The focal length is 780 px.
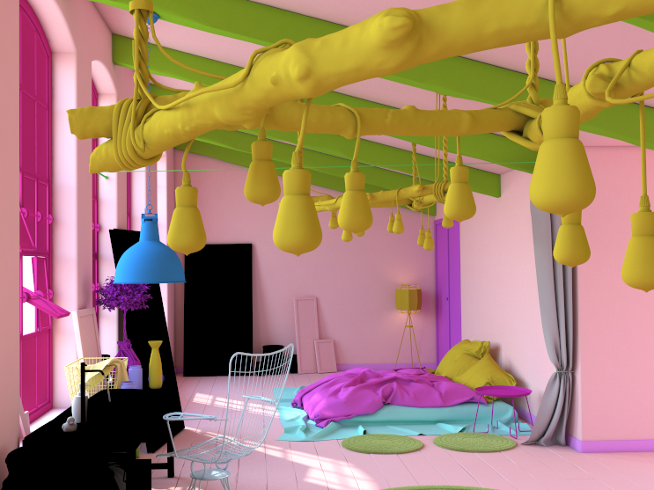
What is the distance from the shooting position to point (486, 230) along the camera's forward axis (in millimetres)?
10606

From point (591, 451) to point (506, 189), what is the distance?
3439 mm

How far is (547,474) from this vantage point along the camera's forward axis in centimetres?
678

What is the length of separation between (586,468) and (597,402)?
0.82 m

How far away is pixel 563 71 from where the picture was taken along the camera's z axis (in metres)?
5.65

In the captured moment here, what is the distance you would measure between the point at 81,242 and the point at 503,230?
556cm

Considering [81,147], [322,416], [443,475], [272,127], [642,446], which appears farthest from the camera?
[322,416]

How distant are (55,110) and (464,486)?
4.39 m

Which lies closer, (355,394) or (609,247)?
(609,247)

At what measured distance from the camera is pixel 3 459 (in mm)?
4239

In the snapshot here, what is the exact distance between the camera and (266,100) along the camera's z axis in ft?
5.26

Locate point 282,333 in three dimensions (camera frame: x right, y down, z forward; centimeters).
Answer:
(-77, 152, 1335)

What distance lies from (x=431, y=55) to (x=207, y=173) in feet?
40.0

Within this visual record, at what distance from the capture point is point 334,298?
44.1 ft

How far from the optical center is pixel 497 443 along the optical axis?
780cm

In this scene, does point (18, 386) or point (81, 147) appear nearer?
point (18, 386)

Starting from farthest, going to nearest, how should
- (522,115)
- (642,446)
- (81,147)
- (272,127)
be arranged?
1. (642,446)
2. (81,147)
3. (522,115)
4. (272,127)

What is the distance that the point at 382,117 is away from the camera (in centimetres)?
230

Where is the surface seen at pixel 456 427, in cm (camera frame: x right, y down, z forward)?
(139, 196, 849)

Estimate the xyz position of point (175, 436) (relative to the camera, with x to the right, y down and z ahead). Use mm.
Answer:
(-1610, 2041, 8224)

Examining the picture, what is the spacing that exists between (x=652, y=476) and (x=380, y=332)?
702cm

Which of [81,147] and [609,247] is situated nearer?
[81,147]

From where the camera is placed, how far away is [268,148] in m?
2.13
